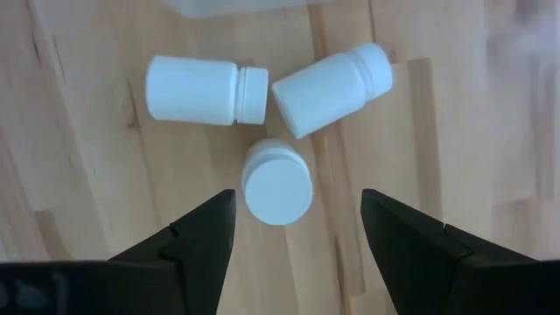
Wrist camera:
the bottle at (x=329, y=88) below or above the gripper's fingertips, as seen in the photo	above
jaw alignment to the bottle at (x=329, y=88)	0.8 inches to the right, 1.3 inches up
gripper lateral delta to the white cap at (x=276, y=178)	0.4 inches to the left
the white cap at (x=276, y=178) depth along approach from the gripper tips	1.5 inches
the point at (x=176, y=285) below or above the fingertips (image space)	below
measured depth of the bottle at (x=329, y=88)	6.8 inches
